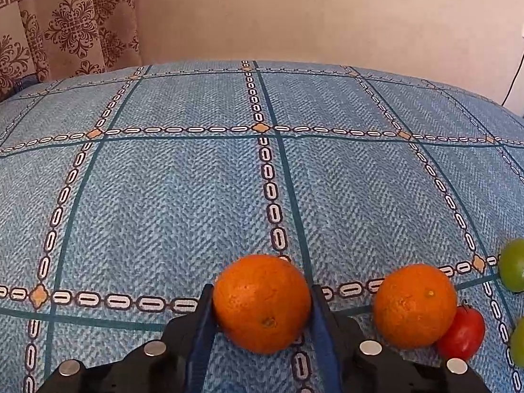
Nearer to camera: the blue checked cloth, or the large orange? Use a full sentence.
Depth-wise, of the blue checked cloth and the large orange, the nearer is the large orange.

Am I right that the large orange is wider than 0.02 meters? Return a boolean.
True

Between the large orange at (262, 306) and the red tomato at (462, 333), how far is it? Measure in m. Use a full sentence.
distance from the red tomato to the large orange is roughly 0.092 meters

